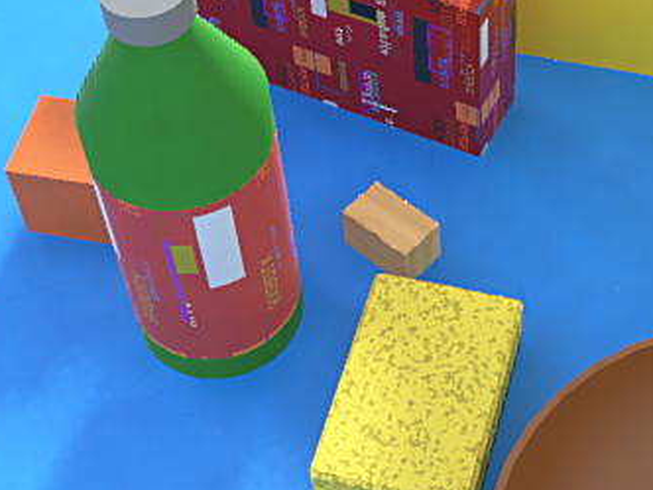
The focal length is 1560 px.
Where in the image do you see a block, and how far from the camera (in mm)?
(392, 233), 633 mm

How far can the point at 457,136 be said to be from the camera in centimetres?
67.7

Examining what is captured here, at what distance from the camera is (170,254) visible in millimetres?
558

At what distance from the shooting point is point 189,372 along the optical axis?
2.052 feet

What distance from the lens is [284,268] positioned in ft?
1.963

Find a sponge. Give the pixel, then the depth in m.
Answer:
[419, 406], 0.580 m

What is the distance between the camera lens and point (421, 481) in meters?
0.562

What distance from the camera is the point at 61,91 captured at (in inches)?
28.48
